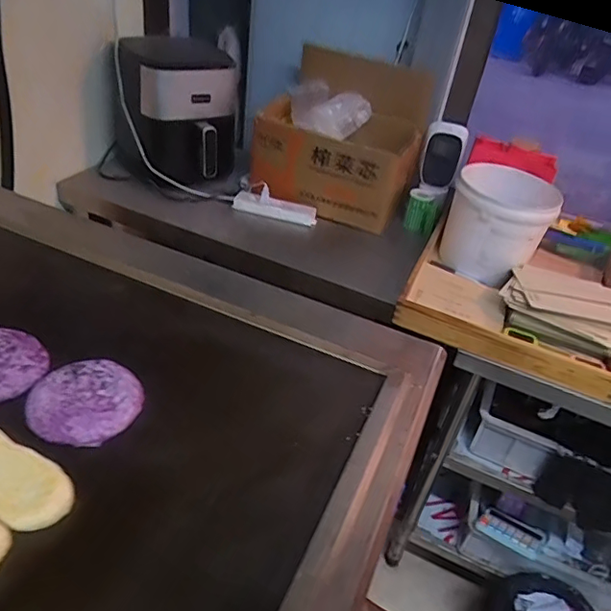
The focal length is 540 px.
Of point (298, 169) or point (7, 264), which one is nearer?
point (7, 264)

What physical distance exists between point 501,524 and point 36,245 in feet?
3.652

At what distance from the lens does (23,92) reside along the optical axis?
1.178 m

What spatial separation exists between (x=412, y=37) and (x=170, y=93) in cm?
58.9

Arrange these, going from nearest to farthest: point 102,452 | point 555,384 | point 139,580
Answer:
point 139,580, point 102,452, point 555,384

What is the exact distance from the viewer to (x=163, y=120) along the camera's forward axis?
49.21 inches

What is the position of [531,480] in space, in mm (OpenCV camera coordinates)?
(464, 359, 1103)

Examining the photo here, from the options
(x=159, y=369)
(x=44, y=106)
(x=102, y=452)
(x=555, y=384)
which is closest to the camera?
(x=102, y=452)

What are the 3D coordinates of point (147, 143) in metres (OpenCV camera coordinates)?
(-0.370, -0.379, 1.260)

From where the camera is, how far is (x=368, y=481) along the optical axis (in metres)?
0.570

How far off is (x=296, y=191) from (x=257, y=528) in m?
0.949

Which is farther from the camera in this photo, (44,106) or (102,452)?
(44,106)

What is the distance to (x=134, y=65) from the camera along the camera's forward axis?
47.74 inches

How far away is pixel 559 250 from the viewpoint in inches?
47.50

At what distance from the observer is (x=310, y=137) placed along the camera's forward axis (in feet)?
3.987

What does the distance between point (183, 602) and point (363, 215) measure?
0.970 meters

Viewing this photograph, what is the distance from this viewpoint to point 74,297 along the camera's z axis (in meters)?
0.750

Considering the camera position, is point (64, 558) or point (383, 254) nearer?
point (64, 558)

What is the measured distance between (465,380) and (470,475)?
8.02 inches

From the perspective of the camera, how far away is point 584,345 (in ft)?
3.006

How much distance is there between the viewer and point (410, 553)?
1.466 meters

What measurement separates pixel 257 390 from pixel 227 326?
134 millimetres

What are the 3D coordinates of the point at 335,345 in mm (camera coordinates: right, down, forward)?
(41, 54, 730)
